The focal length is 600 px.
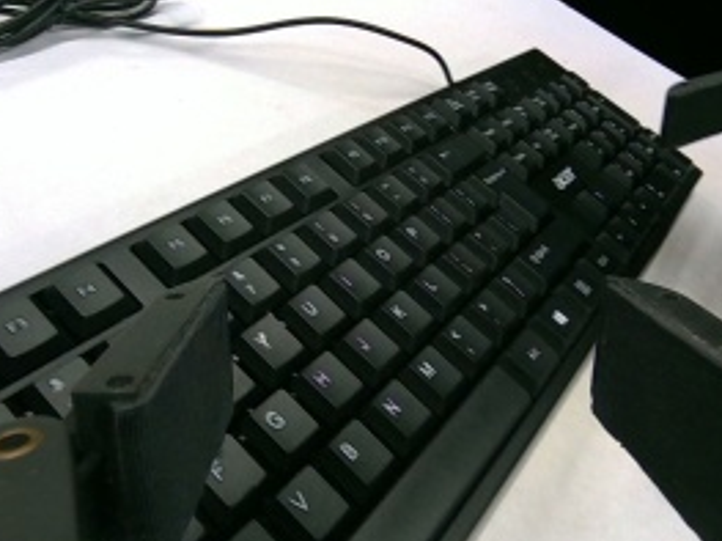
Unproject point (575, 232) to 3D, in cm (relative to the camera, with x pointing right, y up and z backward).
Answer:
(9.2, 1.7, -25.6)

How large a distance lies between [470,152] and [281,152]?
83mm

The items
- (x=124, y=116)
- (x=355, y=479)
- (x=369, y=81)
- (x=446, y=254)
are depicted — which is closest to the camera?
(x=355, y=479)

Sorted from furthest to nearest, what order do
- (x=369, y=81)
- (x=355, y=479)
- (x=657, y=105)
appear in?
(x=657, y=105) → (x=369, y=81) → (x=355, y=479)

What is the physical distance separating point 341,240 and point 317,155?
4.7cm

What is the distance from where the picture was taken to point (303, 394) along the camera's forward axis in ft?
0.533

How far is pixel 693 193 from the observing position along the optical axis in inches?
14.19

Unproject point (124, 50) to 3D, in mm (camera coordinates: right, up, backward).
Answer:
(-106, 98, -267)

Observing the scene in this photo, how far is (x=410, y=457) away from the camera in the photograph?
0.165 m

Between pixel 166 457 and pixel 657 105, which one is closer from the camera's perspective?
pixel 166 457

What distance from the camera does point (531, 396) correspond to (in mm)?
190

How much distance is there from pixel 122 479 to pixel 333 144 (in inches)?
7.40

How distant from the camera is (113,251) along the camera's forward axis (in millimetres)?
171

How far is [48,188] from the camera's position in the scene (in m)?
0.203

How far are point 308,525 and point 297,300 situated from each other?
0.065 meters

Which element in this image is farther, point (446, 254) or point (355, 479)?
point (446, 254)

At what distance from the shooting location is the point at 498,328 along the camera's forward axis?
7.90 inches

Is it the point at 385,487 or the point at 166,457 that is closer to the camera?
the point at 166,457

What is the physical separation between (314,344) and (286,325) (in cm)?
1.0

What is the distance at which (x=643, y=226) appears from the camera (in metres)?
0.280

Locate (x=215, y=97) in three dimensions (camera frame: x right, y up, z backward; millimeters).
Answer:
(-65, 77, -268)

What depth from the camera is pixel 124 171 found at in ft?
0.722

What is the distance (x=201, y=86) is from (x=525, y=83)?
0.179 m
